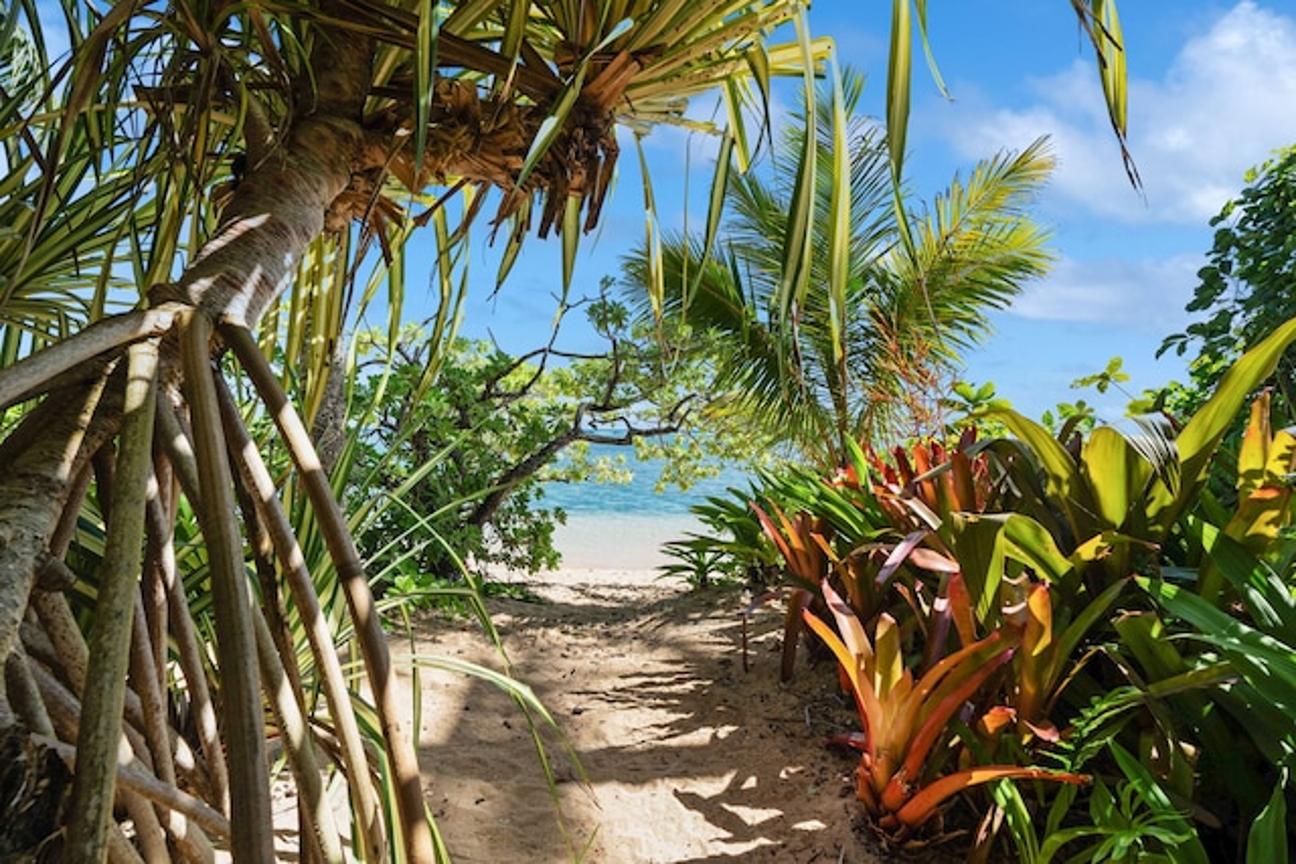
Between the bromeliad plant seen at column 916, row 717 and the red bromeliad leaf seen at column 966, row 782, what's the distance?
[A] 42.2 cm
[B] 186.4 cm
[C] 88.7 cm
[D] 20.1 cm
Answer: D
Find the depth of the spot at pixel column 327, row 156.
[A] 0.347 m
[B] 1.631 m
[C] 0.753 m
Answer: B
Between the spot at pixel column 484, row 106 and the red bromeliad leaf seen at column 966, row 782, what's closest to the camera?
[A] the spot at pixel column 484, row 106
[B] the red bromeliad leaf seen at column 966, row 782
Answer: A
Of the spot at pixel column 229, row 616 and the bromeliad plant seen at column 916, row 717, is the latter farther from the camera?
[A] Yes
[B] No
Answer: A
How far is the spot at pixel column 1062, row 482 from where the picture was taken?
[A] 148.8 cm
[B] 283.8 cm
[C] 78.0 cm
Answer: B
